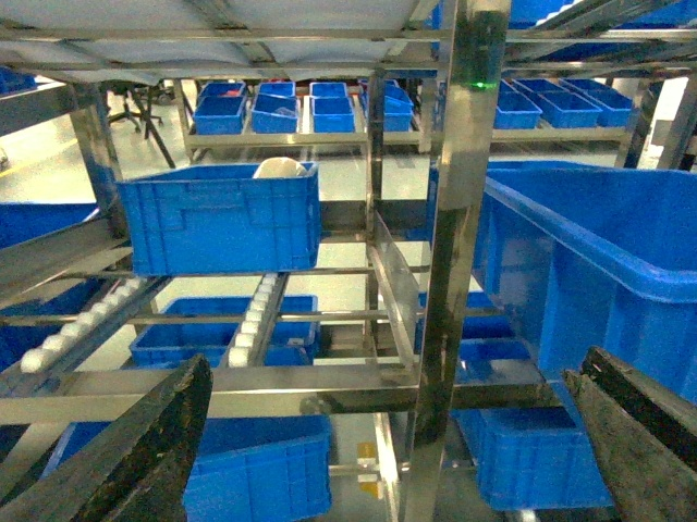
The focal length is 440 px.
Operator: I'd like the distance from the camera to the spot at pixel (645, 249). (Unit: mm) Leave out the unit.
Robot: 748
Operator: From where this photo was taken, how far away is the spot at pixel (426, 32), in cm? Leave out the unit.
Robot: 52.9
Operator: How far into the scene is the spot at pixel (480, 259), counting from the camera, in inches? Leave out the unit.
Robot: 26.0
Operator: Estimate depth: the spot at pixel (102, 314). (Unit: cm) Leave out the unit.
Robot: 63.1
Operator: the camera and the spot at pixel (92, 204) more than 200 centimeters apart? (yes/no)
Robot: no
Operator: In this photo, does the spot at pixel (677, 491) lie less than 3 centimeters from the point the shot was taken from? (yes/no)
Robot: no
